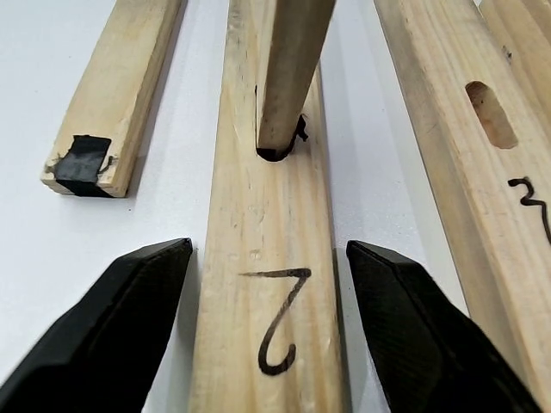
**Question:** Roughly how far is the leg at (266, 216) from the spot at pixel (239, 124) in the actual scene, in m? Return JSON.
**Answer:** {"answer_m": 0.038}

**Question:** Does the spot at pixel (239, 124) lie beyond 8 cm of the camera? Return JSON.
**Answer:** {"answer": true}

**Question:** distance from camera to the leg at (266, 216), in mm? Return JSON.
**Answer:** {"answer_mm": 83}

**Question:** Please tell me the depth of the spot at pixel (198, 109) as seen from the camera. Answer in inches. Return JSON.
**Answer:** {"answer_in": 4.8}

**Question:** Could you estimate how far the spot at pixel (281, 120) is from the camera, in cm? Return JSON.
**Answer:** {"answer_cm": 7.5}

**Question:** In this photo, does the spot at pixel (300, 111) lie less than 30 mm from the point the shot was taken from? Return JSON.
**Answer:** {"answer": false}

